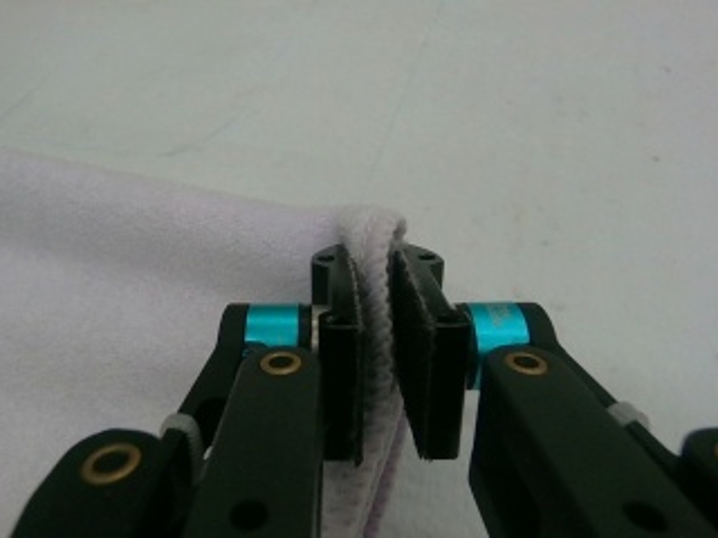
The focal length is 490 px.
what is the distance from camera to the spot at (14, 144) minus the distance to the spot at (28, 252)
1: 61 millimeters
2: 36 millimeters
1: 61 millimeters
Work out which of the towel located at (48, 337) and the spot at (355, 370) is closer to the camera.
1: the spot at (355, 370)
2: the towel located at (48, 337)
1: the spot at (355, 370)
Tell me how far into the scene the spot at (398, 48) sits, measured from the camera.
1: 906 millimeters
2: 462 millimeters
3: 236 millimeters
3: 236 millimeters
